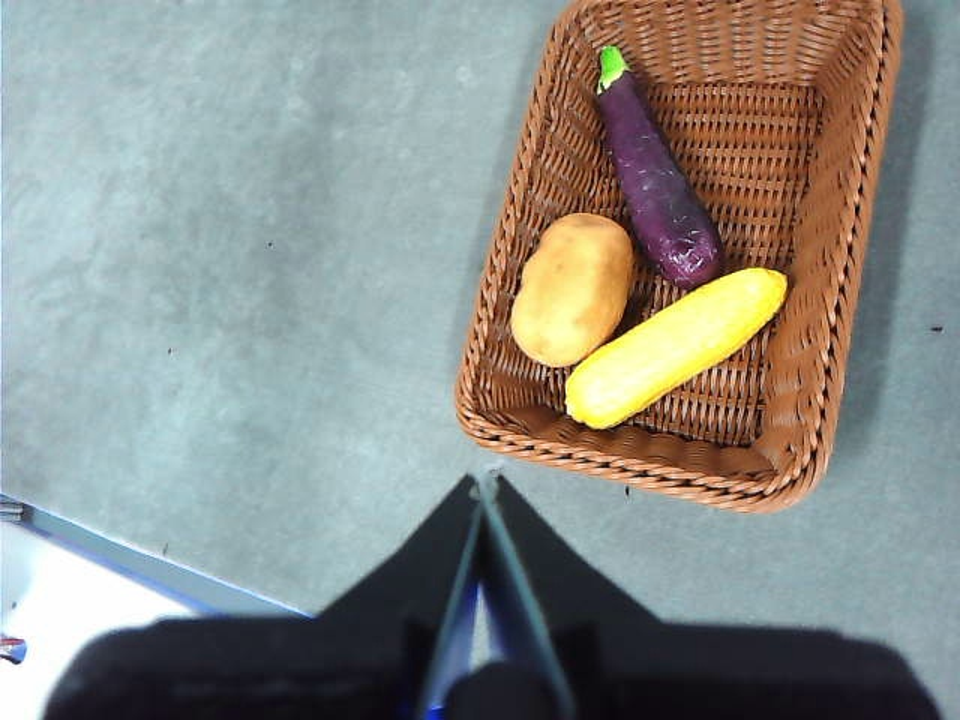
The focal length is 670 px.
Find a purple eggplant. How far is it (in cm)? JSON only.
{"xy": [656, 189], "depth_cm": 38.1}
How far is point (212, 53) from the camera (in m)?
0.619
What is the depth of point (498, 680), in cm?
7.0
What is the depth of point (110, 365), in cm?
56.7
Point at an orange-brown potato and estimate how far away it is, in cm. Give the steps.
Pixel: (573, 287)
Opposite edges: (549, 367), (596, 215)
Span in pixels = sqrt((596 - 549)^2 + (367 - 215)^2) = 159 px
Actual span: about 8.9 cm
Distance from the camera = focal length * actual span / span in pixels = 670 * 8.9 / 159 = 37.5 cm
